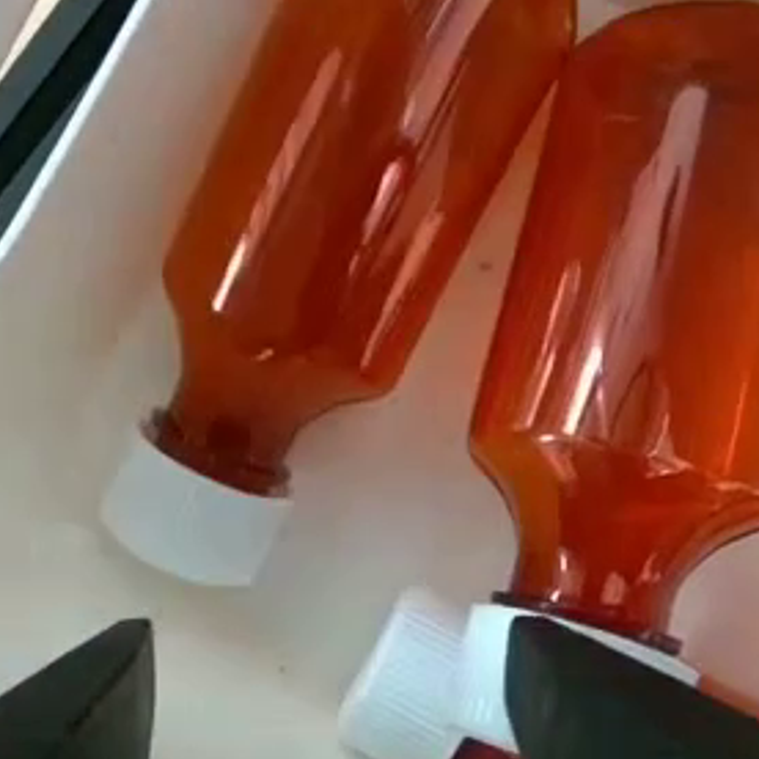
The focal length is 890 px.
[request] Which has fewer pixel columns between it and the image's left edge: the red bottle at [655, 353] or the white cap at [199, 529]?
[reply] the white cap
[request] Plotting raw top-origin pixel (x, y) centers on a standard y-up chart, which point sits nearer the chart's bottom, the red bottle at [655, 353] or the white cap at [199, 529]?
[reply] the red bottle
[request] For an arm entering from the right edge of the camera's view, which of the white cap at [199, 529] or the red bottle at [655, 353] is first in line?
[reply] the red bottle
